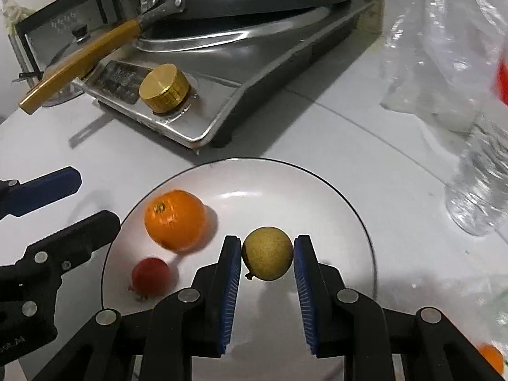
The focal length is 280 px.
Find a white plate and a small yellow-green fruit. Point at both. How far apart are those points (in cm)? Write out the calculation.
White plate: at (342, 200), depth ≈ 17.6 cm
Small yellow-green fruit: at (267, 253), depth ≈ 11.4 cm
Difference across the image ≈ 5.2 cm
Depth difference = 17.6 - 11.4 = 6.2 cm
Total distance = √(difference across the image² + depth difference²) = √(5.2² + 6.2²) = 8.1 cm
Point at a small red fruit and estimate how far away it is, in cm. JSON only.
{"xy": [150, 275], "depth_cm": 15.7}
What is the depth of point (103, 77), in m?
0.288
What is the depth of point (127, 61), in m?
0.282
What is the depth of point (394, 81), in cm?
26.8
